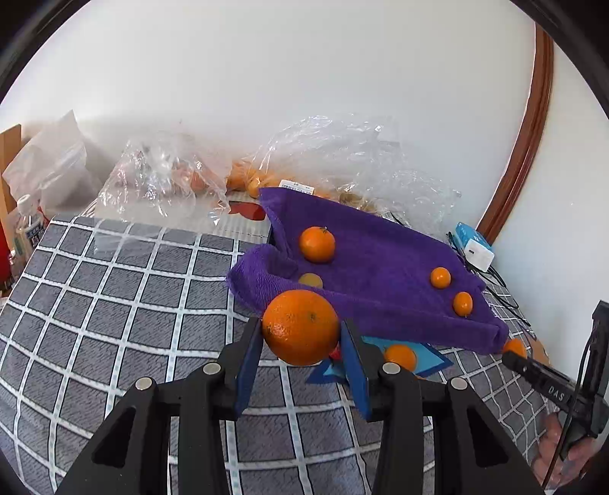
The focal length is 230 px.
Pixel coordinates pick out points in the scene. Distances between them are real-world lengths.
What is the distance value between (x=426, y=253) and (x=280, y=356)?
14.11 inches

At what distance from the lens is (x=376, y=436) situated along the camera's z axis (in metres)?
0.130

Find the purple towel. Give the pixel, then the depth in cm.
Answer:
(381, 274), 28.9 cm

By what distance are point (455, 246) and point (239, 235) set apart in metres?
0.498

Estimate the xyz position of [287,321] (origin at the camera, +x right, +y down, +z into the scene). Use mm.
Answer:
(-6, 26, 105)

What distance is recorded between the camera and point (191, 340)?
15.3cm

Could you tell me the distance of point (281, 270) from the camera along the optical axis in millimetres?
218

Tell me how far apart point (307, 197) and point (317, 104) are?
207 millimetres

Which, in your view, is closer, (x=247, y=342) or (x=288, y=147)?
(x=247, y=342)

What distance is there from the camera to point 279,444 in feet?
0.378

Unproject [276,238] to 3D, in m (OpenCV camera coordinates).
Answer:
(-0.026, -0.027, 0.242)

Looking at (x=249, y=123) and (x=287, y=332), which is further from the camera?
(x=249, y=123)

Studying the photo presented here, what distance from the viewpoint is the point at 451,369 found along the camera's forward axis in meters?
0.202

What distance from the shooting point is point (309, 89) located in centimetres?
34.9

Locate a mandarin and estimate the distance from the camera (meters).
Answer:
(317, 244), 0.254 meters

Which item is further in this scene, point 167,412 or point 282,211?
point 282,211

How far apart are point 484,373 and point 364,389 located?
0.264 meters

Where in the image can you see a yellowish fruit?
(310, 280)

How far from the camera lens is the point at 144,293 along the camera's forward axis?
0.553ft

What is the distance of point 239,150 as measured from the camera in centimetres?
39.6
